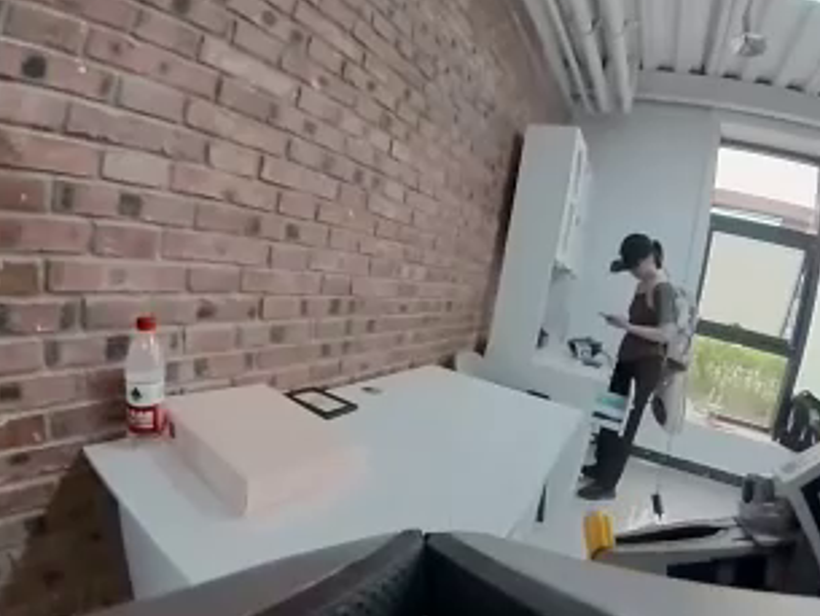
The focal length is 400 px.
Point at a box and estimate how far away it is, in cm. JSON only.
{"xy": [262, 453], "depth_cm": 59.6}
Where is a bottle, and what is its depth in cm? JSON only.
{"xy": [143, 369], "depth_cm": 59.4}
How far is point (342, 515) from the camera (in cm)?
58.9
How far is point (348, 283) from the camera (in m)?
1.116
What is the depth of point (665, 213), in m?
2.741
